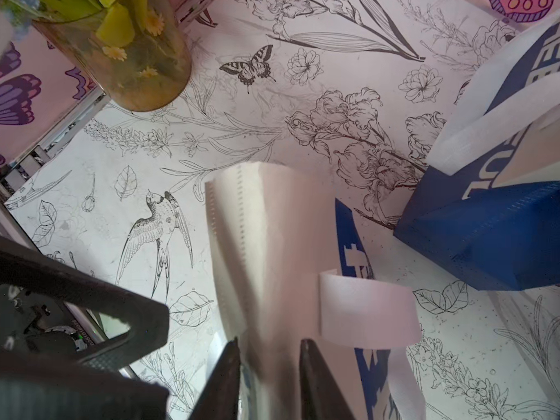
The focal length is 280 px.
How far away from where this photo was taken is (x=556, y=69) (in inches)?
7.69

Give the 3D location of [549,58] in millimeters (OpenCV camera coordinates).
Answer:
(201, -106, 212)

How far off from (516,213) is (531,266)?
0.201 feet

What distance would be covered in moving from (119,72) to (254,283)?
0.362 metres

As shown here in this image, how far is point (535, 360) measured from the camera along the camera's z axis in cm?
33.6

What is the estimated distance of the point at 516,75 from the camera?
0.809 ft

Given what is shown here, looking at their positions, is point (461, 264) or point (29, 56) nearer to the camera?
point (461, 264)

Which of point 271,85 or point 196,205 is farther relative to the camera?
point 271,85

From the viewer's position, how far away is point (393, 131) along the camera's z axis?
15.81 inches

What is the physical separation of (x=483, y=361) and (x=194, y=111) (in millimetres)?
486

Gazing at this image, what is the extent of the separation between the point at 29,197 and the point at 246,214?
460 mm

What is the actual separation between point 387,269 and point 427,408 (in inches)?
5.77

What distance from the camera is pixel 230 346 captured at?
8.9 cm

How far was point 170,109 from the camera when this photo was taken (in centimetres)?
41.8

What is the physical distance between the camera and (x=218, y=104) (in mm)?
418

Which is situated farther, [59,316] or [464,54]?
[464,54]

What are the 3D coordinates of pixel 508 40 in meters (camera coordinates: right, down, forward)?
(0.349, -0.243, 0.430)

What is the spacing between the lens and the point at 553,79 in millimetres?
168

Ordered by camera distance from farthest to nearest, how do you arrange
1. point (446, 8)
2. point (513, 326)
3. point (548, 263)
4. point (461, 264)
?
point (446, 8) > point (513, 326) > point (461, 264) > point (548, 263)

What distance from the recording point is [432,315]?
348 millimetres

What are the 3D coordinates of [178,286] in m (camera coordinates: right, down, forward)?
(-0.134, 0.093, 0.360)

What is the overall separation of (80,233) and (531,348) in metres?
0.588

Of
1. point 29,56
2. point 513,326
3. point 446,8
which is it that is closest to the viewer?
point 513,326
